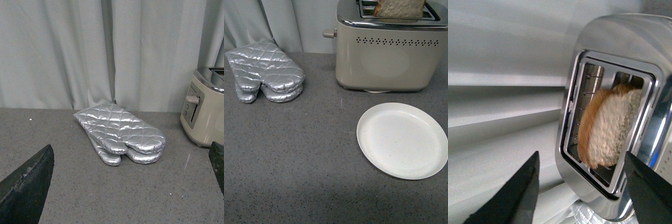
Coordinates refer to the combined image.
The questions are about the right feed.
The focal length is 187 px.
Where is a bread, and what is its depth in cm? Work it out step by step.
Location: (609, 126)
Opposite edges: (588, 167), (621, 84)
Size in pixels = √((621 - 588)² + (167 - 84)²) = 89 px
Real size ≈ 10.6 cm
Distance = focal length × real size / size in pixels = 187 × 10.6 / 89 = 22.3 cm
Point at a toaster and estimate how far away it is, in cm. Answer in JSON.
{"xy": [665, 93], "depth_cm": 16.8}
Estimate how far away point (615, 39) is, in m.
0.204
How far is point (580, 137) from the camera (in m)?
0.221
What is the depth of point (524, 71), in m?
0.294
